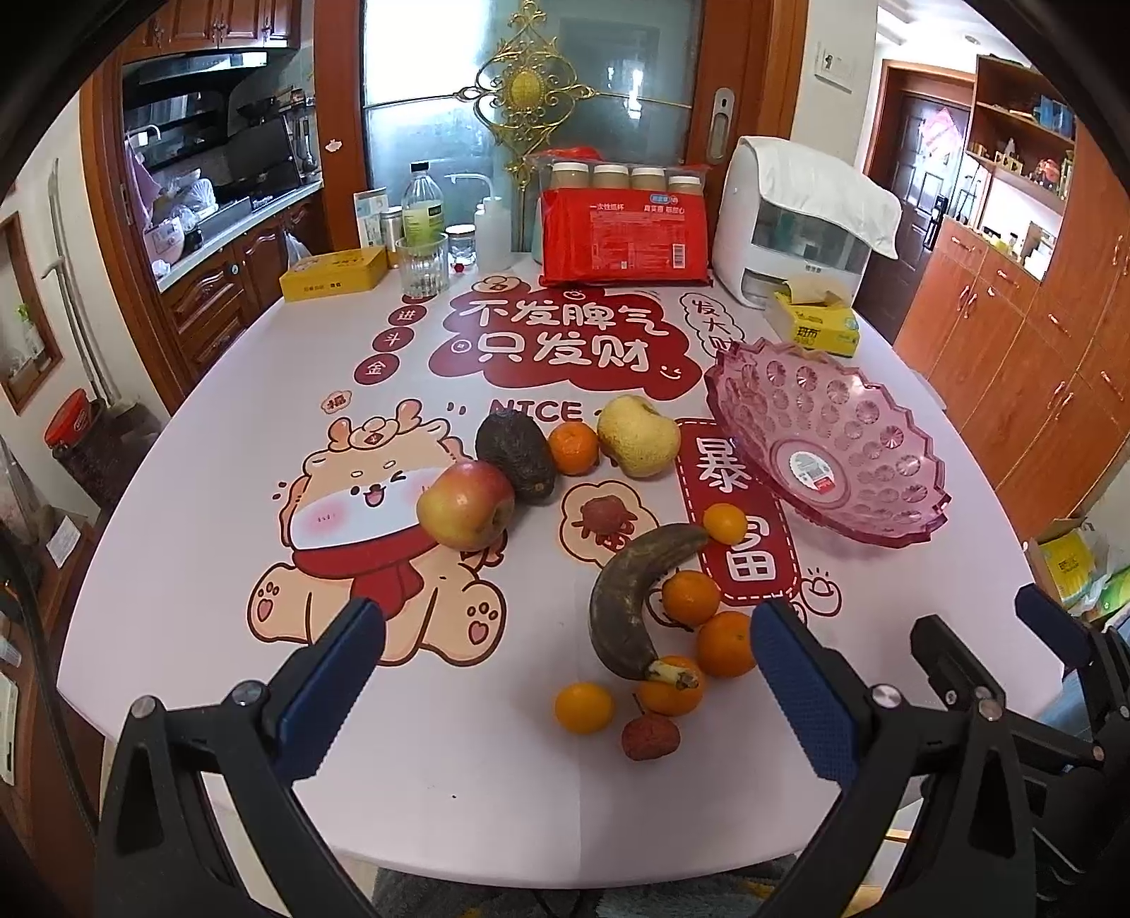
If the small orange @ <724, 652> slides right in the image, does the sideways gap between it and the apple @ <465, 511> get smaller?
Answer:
no
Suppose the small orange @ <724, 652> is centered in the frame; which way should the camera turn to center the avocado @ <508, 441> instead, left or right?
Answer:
left
